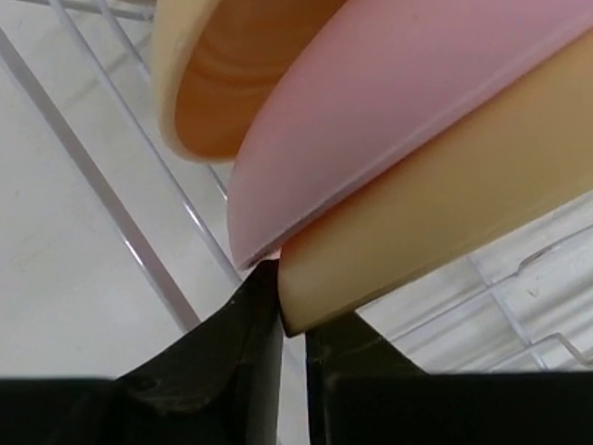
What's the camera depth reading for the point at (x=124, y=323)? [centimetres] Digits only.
30
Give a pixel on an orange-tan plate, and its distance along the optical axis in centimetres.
(x=284, y=15), 16 cm
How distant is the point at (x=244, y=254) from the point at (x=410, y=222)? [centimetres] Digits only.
4
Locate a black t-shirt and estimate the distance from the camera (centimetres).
Not visible.
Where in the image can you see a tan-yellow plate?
(x=533, y=162)
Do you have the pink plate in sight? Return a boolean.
True
